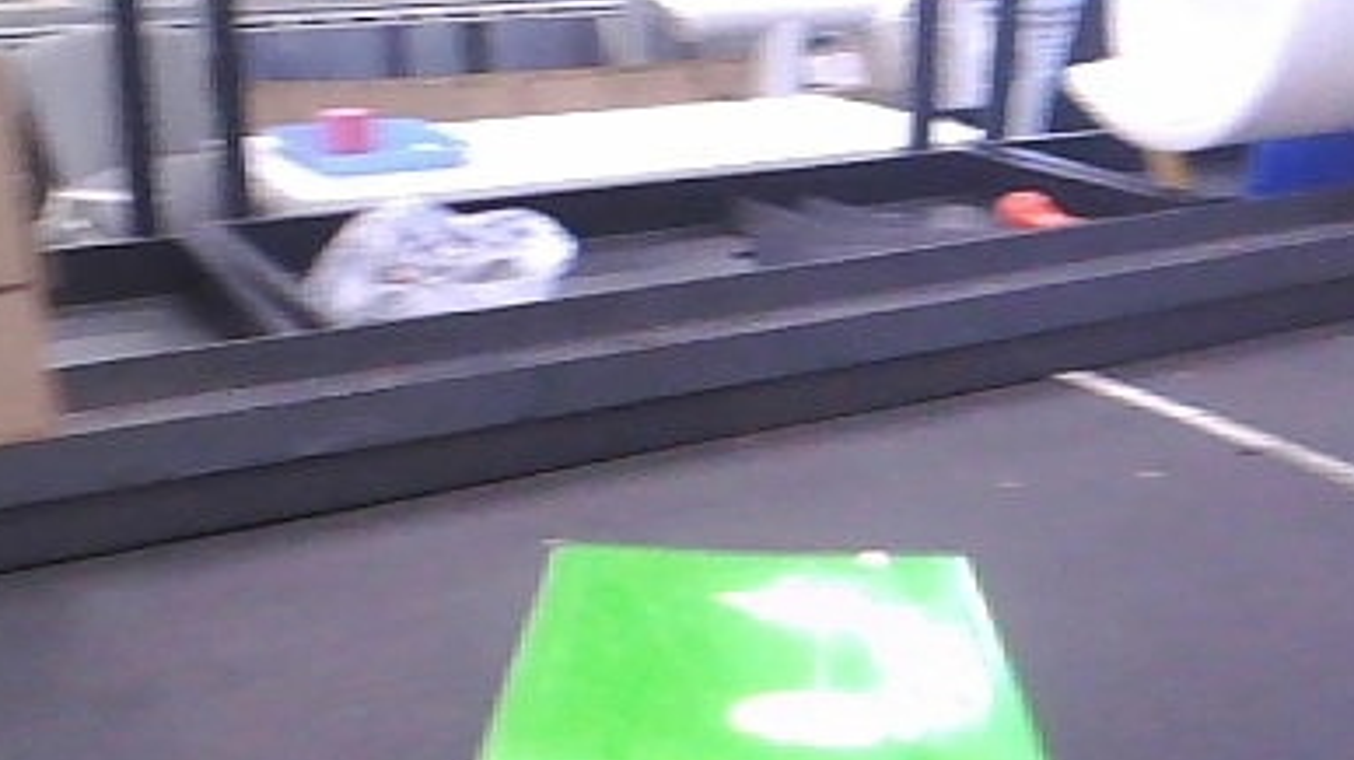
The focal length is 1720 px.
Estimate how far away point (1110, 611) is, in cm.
90.3
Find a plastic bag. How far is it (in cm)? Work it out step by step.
Pixel: (414, 257)
Edges: (310, 270), (574, 238)
Size in pixels = √((574 - 310)² + (270 - 238)²) = 266 px
Physical size ≈ 26.7 cm
Distance from the camera = focal length · physical size / size in pixels = 1720 · 26.7 / 266 = 172.6 cm
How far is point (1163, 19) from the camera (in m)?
1.79
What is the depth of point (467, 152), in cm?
224.6
